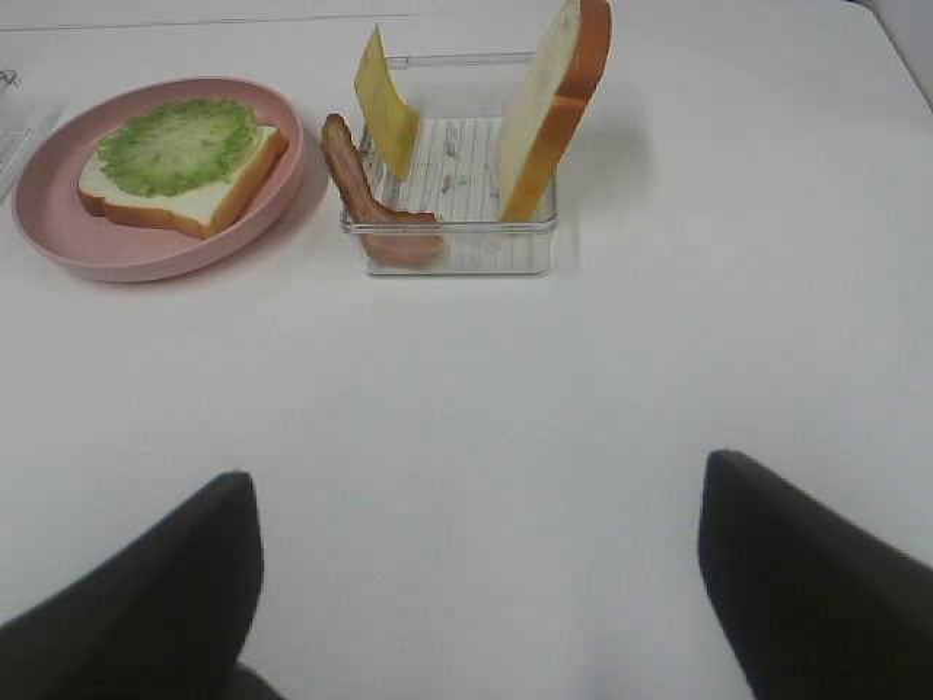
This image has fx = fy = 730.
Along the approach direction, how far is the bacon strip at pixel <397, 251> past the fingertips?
Around 34.6 cm.

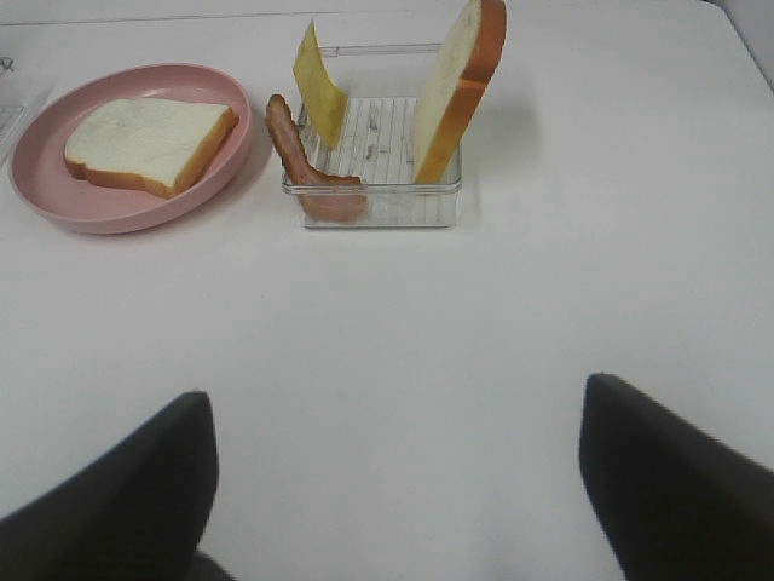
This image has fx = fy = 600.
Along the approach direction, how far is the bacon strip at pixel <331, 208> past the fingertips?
Around 34.6 cm.

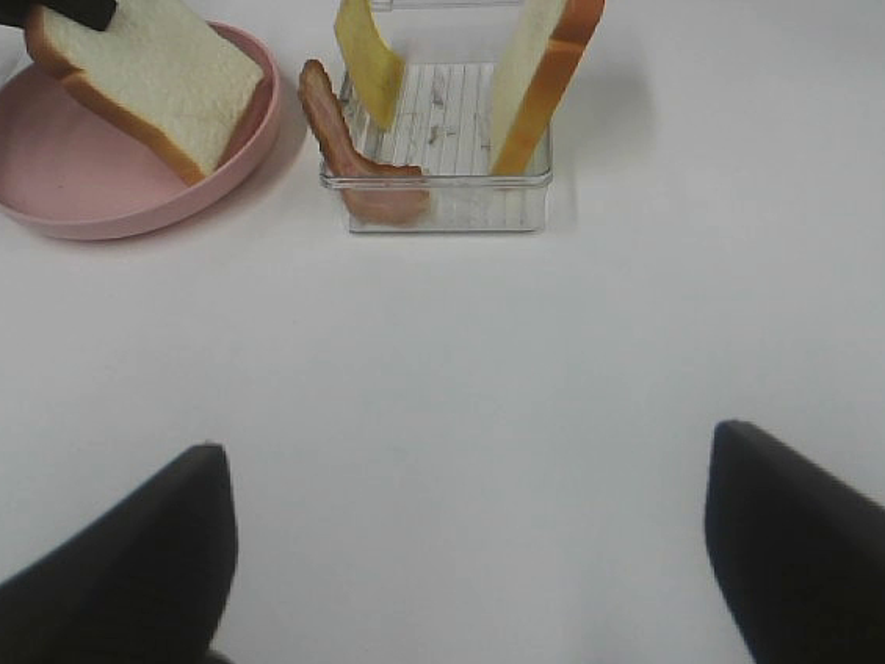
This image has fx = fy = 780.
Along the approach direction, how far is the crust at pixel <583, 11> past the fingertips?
Around 32.9 cm.

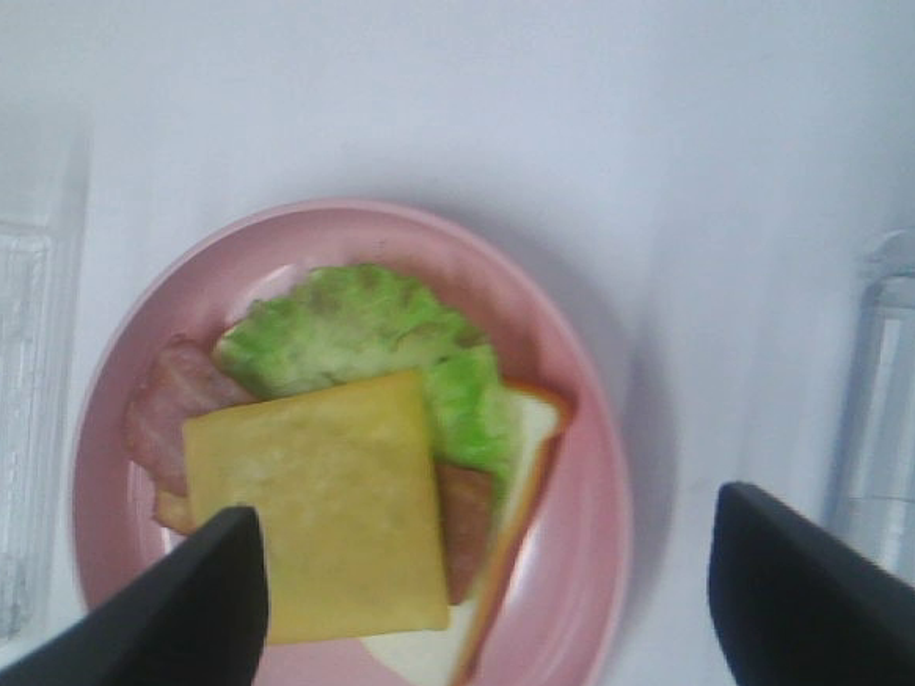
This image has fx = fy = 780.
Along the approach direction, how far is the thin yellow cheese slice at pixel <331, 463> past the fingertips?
Around 12.4 cm.

